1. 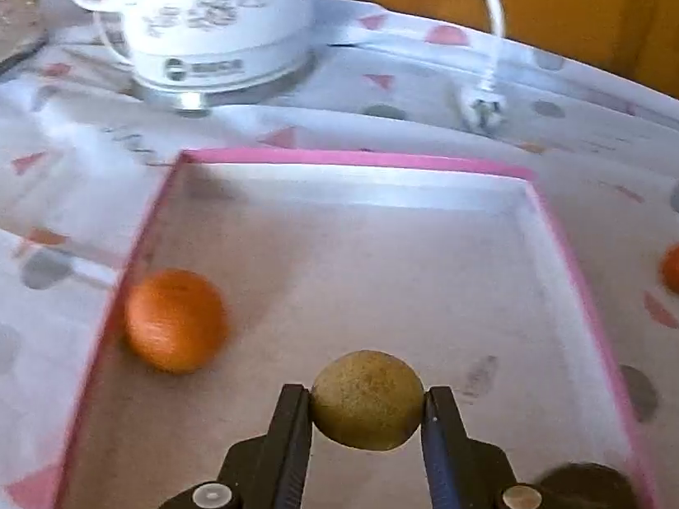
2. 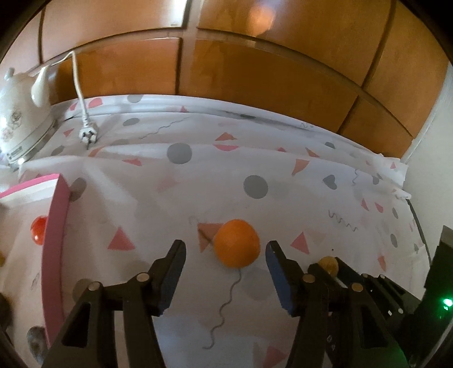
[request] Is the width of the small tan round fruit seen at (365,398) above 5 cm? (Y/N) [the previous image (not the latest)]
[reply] N
